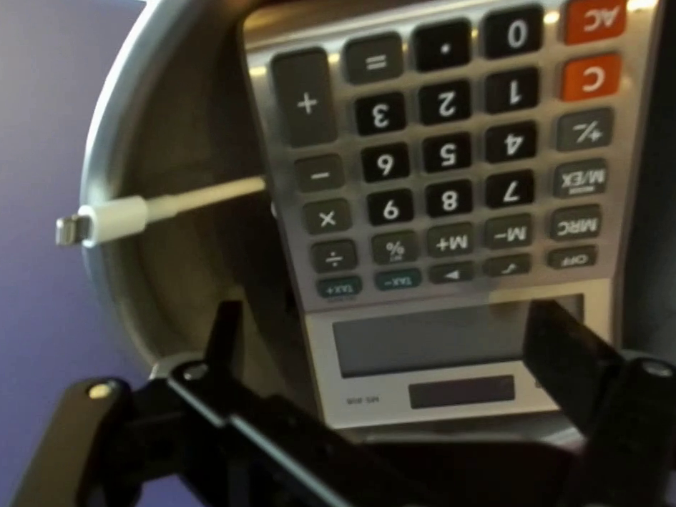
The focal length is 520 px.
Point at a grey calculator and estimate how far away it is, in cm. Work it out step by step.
Pixel: (446, 165)
Opposite edges: (277, 213), (629, 213)
Apparent span = 629 - 277 = 352 px
Real span ~ 10.3 cm
Depth = focal length * real span / apparent span = 520 * 10.3 / 352 = 15.2 cm
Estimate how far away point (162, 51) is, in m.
0.12
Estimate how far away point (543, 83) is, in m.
0.14
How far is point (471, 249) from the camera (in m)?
0.16
